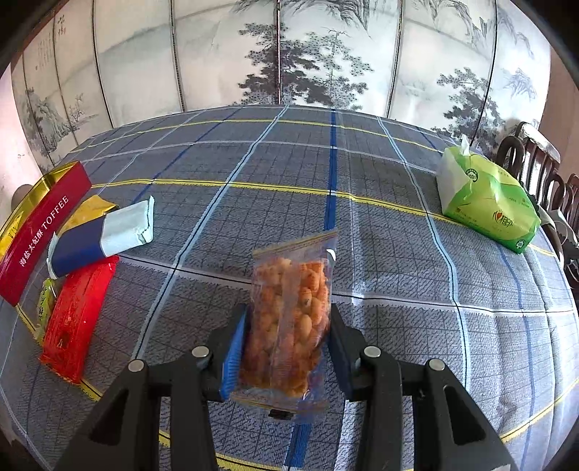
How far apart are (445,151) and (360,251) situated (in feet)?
0.61

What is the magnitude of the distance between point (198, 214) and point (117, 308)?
0.348 feet

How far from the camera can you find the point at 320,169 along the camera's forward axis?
23.3 cm

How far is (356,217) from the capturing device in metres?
0.18

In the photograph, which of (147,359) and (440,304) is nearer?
(147,359)

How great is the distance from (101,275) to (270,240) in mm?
141

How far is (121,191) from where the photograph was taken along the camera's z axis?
0.719ft

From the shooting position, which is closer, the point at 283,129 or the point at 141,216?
the point at 141,216

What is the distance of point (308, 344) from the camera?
91 mm

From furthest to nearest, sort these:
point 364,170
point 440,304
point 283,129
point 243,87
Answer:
point 243,87 → point 283,129 → point 364,170 → point 440,304

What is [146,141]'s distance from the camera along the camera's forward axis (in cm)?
33.7

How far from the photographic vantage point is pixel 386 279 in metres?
0.14

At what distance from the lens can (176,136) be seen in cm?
32.9

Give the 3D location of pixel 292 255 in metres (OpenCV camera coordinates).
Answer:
(0.004, 0.003, 0.124)

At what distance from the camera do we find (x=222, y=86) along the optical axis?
2.483ft

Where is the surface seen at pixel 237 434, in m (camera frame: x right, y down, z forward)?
(-0.024, 0.092, 0.082)

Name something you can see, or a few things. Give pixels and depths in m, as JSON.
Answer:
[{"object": "table", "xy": [397, 253], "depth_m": 0.155}]

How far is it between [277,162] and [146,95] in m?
1.11
